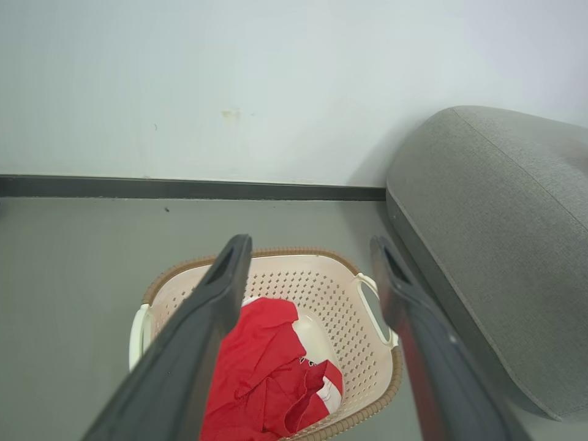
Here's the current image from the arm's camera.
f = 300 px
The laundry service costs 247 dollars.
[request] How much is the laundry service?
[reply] 247 dollars
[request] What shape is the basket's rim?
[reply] The basket's rim is a rounded oval.
[request] Length of the straight line joining the sofa at <528, 244> and the basket at <295, 281>? Roughly is fine.
[reply] 35 centimetres
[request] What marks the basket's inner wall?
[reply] It is dotted with rows of small holes.
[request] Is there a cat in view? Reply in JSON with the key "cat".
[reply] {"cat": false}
[request] Give me the depth of the sofa at <528, 244>. Roughly is fine.
[reply] 40 centimetres
